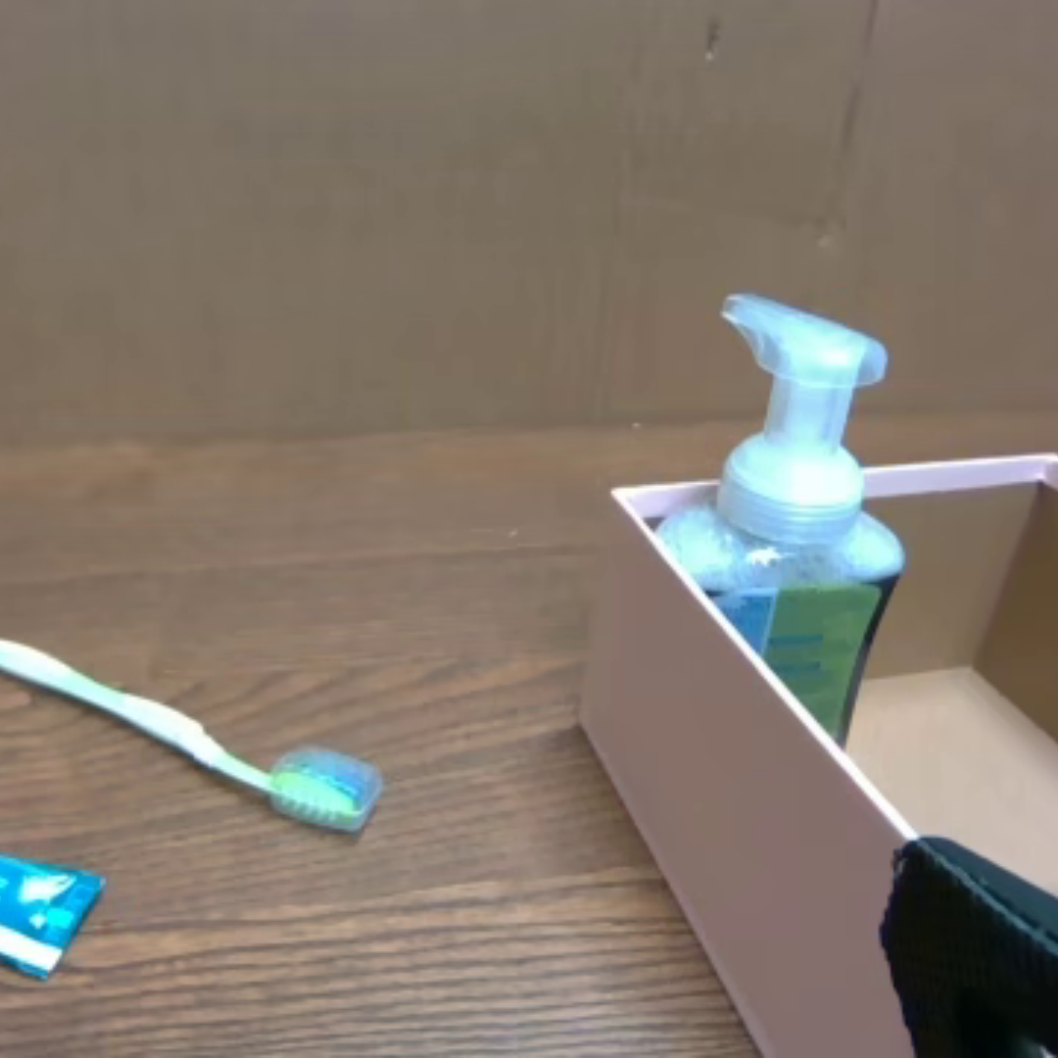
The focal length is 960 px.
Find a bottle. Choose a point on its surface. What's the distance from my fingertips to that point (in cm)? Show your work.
Where the fingertips would meet: pixel (417, 870), depth ~ 9.5 cm
Bottle: pixel (780, 545), depth ~ 29.5 cm
Forward = object depth - fingertip depth = 29.5 - 9.5 = 20.0 cm
Right of the fingertips ~ 11.0 cm
Down from the fingertips ~ -3.0 cm
Distance = sqrt(forward**2 + right**2 + down**2) = sqrt(20.0**2 + 11.0**2 + (-3.0)**2) = 23.0 cm
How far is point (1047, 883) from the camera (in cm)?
31.5
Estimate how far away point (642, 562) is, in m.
0.311
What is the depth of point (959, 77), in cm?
57.6
